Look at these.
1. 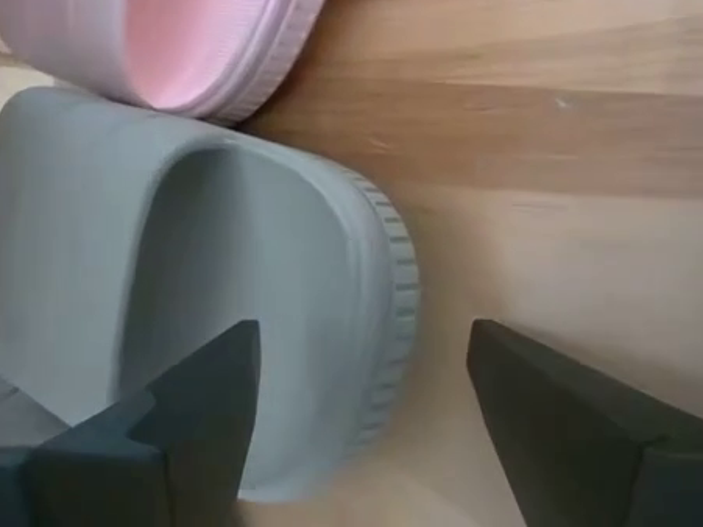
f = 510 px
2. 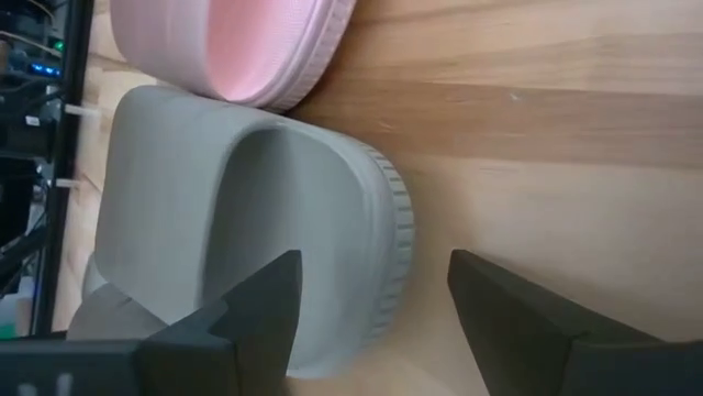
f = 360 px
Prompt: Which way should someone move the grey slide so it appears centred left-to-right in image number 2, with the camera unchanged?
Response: right

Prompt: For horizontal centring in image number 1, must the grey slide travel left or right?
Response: right

